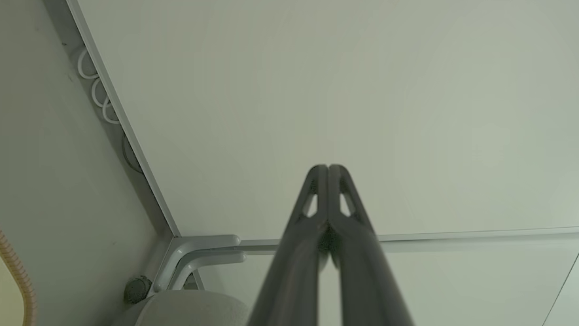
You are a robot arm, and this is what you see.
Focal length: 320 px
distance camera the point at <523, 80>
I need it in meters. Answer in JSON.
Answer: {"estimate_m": 0.577}
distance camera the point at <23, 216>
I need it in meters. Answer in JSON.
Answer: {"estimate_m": 0.588}
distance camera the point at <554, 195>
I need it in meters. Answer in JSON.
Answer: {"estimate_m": 0.734}
